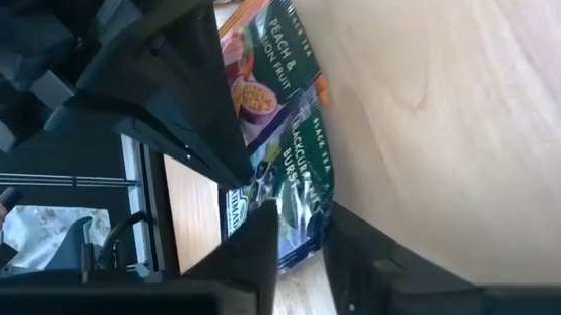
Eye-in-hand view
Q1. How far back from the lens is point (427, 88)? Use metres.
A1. 0.102 metres, roughly.

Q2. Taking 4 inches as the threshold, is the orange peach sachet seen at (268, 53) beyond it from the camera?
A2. Yep

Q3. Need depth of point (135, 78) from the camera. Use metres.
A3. The camera is 0.107 metres from point (135, 78).

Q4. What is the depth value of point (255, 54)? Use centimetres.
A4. About 13.9 centimetres.

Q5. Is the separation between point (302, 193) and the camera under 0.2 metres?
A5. Yep

